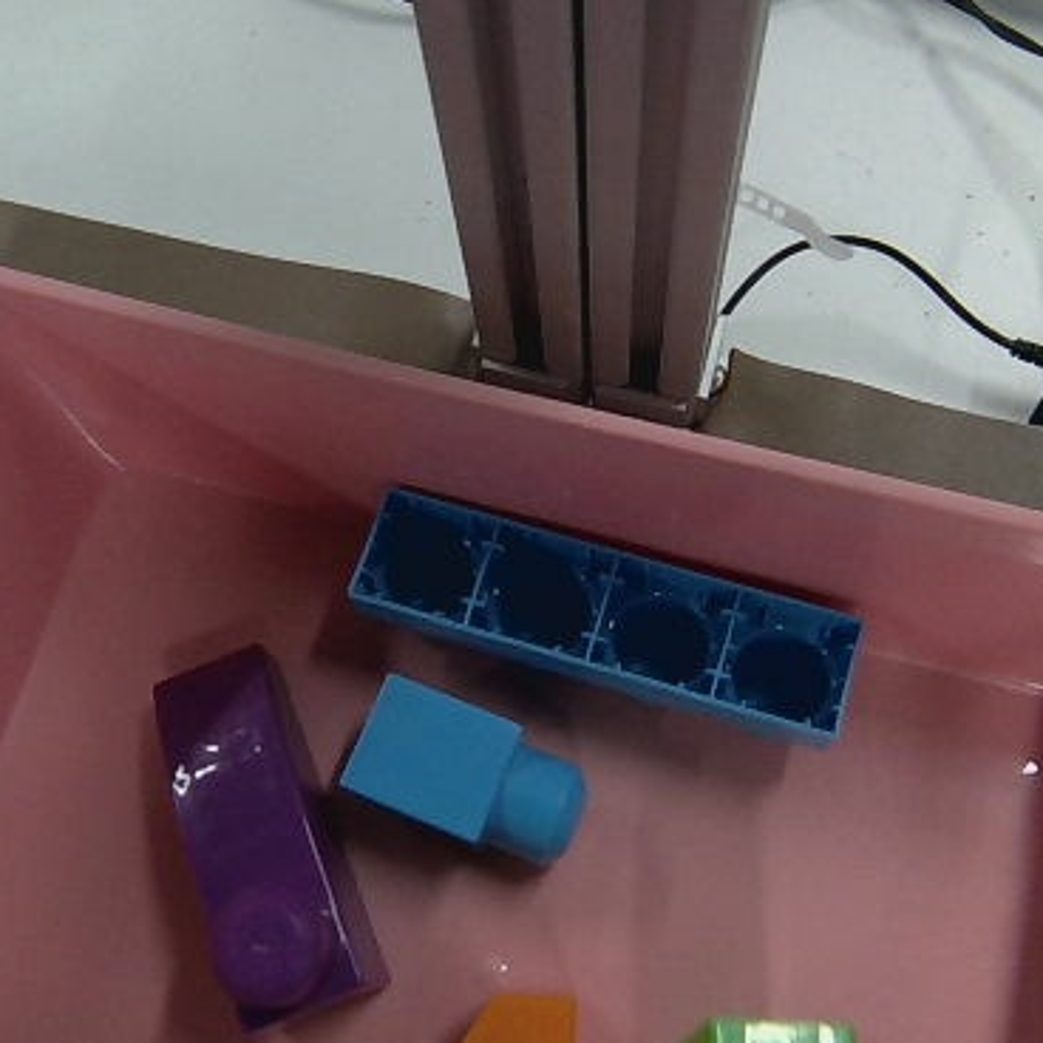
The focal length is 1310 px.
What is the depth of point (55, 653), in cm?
37.6
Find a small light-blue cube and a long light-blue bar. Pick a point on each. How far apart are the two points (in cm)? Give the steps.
Small light-blue cube: at (457, 769), depth ≈ 32.5 cm
Long light-blue bar: at (607, 656), depth ≈ 33.5 cm
Offset in the image plane ≈ 4.7 cm
Depth offset = 33.5 - 32.5 = 1.0 cm
Distance = √(offset in the image plane² + depth offset²) = √(4.7² + 1.0²) = 4.8 cm
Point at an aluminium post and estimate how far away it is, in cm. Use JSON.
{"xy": [585, 117], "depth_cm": 25.2}
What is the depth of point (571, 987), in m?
0.340
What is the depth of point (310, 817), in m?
0.321
